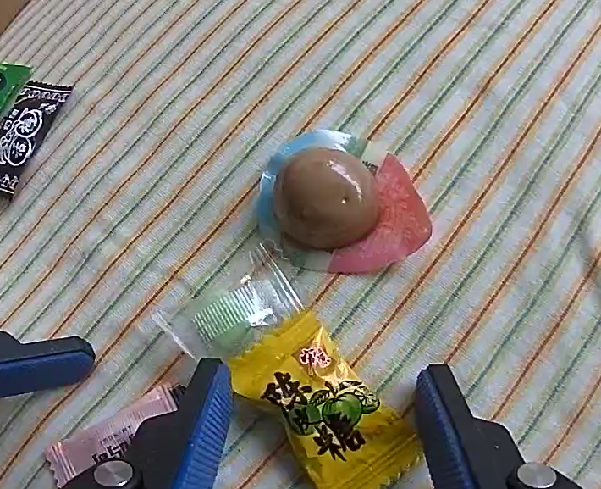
**Question:** For the green candy at (x=230, y=313) and the yellow candy at (x=323, y=414), which is farther from the camera?
**Answer:** the green candy

**Question:** Which one's nearer, the brown jelly cup at (x=325, y=202) or point (x=280, y=140)?
**Answer:** the brown jelly cup at (x=325, y=202)

**Question:** Please tell me the depth of point (x=59, y=7) as seen from the camera. (in meters)
**Answer:** 0.201 m

**Question:** What's the range from the camera to point (x=344, y=233) (meters)?
**Answer:** 0.124 m

**Question:** Of point (x=212, y=27) and point (x=265, y=472), which lies nearer to the camera?
**Answer:** point (x=265, y=472)

